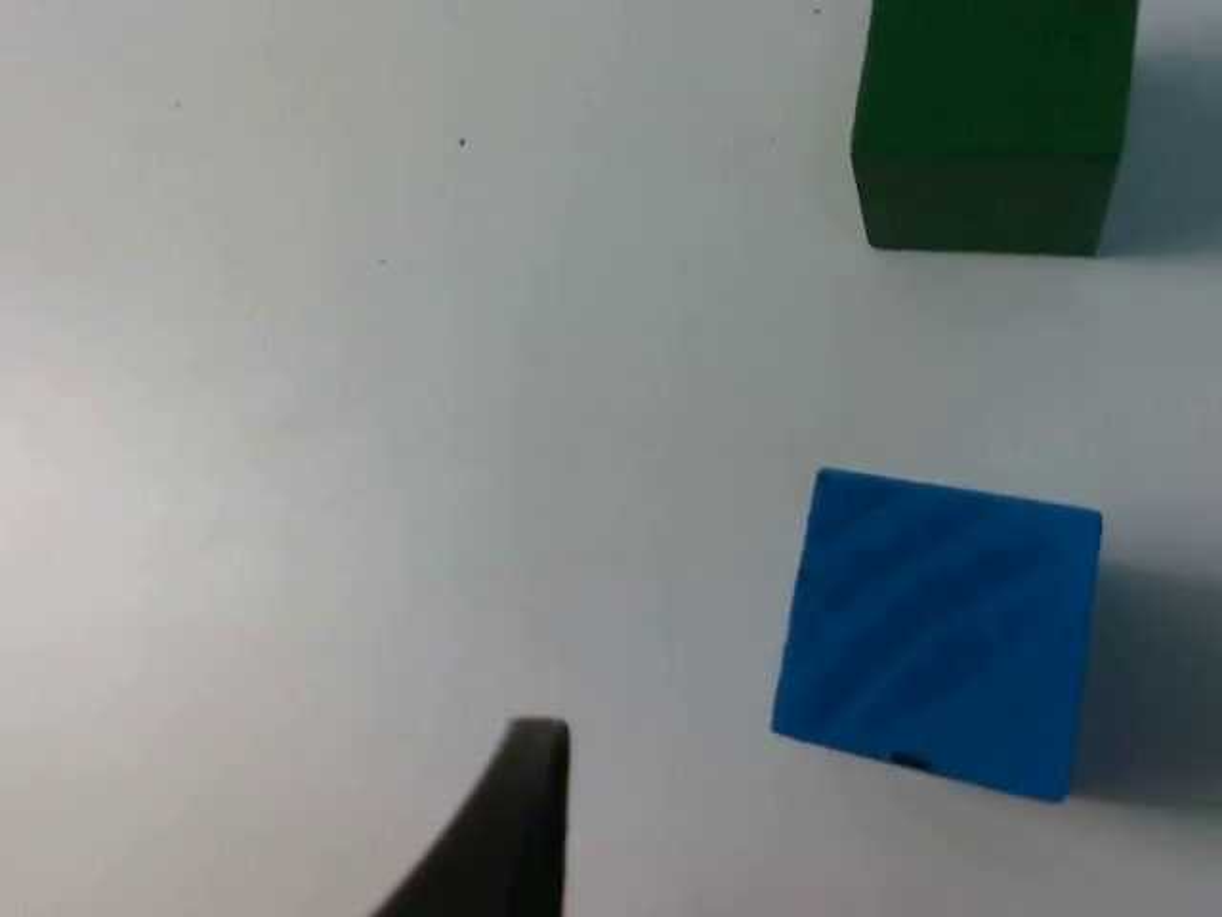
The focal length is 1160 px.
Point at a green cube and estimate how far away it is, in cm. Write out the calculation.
Position in the image: (990, 123)
Endpoints: (854, 120), (1125, 128)
Size in the image = sqrt((1125 - 854)**2 + (128 - 120)**2) = 271 px
Physical size ~ 4.9 cm
Depth = focal length * physical size / size in the image = 1160 * 4.9 / 271 = 21.0 cm
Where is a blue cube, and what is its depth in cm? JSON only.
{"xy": [938, 631], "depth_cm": 19.6}
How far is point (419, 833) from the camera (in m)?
0.274
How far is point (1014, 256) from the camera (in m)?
0.265
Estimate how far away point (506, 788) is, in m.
0.099
